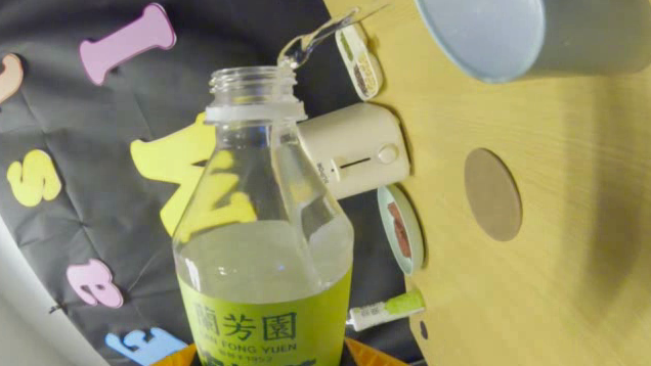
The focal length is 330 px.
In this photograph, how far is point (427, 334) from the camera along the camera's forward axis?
2.743ft

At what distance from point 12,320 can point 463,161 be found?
186.2cm

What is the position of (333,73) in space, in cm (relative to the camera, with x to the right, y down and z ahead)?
(2.5, -28.9, 71.8)

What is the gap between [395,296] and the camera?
0.907m

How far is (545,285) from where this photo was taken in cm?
25.3

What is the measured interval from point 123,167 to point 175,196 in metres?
0.176

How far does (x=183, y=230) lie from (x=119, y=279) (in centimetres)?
103.6

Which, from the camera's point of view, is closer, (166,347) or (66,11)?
(66,11)

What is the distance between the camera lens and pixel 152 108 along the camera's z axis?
28.18 inches

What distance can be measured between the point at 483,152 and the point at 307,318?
325 millimetres

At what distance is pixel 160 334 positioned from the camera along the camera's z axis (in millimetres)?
930

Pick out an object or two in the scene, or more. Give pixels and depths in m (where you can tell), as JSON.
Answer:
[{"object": "juice bottle", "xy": [264, 262], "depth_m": 0.082}, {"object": "round brown coaster", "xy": [492, 193], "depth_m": 0.345}, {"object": "green-capped tube", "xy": [389, 308], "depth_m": 0.807}, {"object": "wooden table", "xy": [612, 323]}, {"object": "pale cup", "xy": [510, 1]}]

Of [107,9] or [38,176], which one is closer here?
[107,9]

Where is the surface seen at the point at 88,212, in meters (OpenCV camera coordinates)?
(-0.688, 0.087, 0.782)

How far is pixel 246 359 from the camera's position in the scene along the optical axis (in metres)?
0.083

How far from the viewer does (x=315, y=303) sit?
85 millimetres

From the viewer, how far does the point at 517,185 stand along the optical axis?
0.935ft

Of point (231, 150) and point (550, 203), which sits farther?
point (550, 203)
